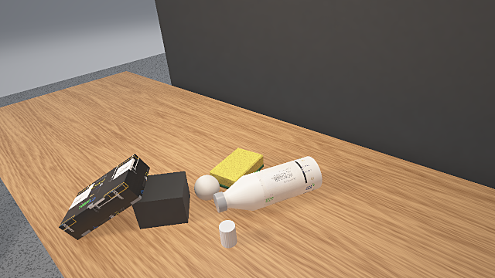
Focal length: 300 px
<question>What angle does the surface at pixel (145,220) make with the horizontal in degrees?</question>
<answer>90°</answer>
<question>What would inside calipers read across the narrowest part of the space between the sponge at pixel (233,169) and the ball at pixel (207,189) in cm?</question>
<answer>1 centimetre</answer>
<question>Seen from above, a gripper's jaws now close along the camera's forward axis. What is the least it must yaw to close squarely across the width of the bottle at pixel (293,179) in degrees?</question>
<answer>23°</answer>
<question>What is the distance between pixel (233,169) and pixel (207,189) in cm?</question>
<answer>7 centimetres</answer>
